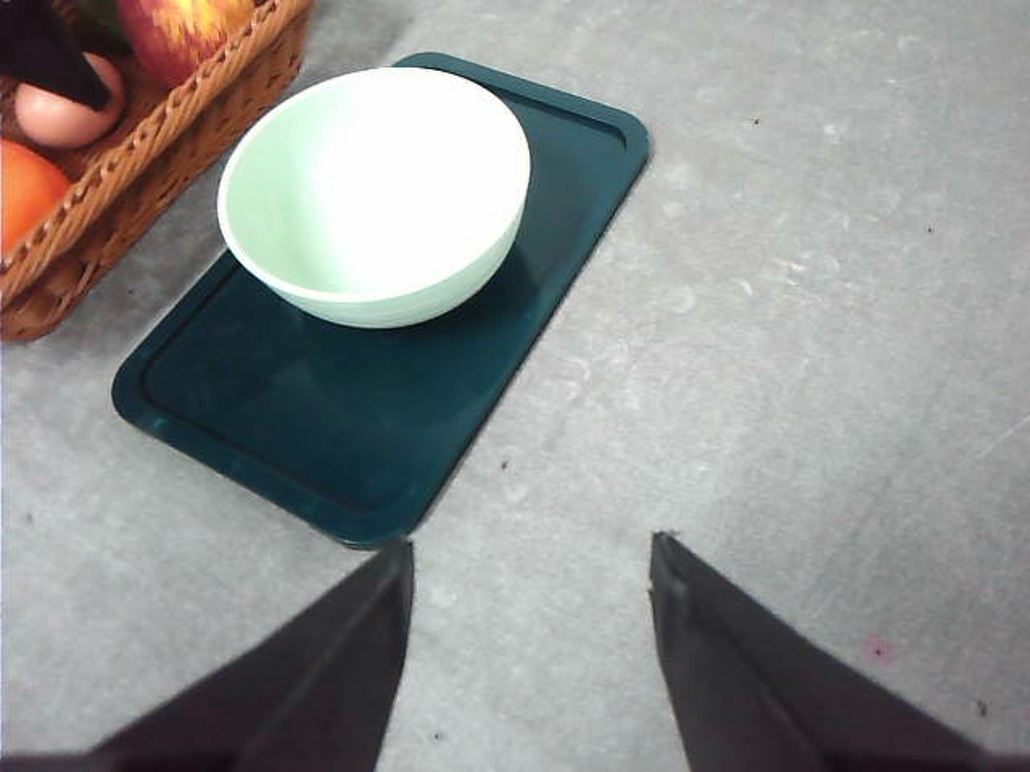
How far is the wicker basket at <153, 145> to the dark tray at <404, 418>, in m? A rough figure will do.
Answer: approx. 0.17 meters
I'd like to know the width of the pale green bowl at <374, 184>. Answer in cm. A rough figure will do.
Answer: approx. 13 centimeters
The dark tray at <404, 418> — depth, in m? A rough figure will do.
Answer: approx. 0.32 meters
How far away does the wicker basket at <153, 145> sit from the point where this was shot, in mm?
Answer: approx. 334 millimeters
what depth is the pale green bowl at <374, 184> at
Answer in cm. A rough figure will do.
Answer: approx. 36 centimeters
